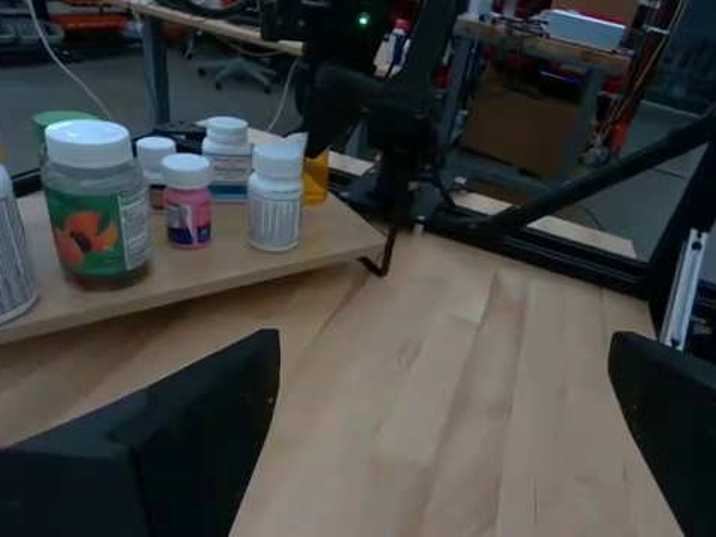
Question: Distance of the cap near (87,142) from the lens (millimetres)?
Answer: 311 mm.

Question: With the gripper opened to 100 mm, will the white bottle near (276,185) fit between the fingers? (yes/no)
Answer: Yes.

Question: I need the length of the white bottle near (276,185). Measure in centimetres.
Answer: 10.0 cm.

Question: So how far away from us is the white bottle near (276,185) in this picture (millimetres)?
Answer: 429 mm.

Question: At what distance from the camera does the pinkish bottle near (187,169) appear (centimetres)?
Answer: 39.9 cm.

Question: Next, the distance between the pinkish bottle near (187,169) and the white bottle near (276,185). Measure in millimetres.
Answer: 73 mm.

